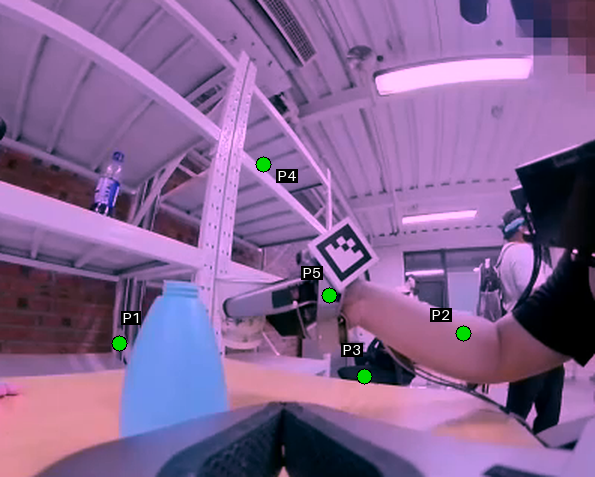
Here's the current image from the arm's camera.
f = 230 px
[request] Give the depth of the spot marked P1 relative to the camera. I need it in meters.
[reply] 0.693
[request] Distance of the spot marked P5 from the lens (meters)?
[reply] 0.249
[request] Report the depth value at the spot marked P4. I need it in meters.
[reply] 1.491
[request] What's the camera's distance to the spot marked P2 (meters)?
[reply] 0.232
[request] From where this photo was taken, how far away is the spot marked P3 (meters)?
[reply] 1.536
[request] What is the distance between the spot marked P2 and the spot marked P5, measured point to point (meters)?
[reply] 0.180
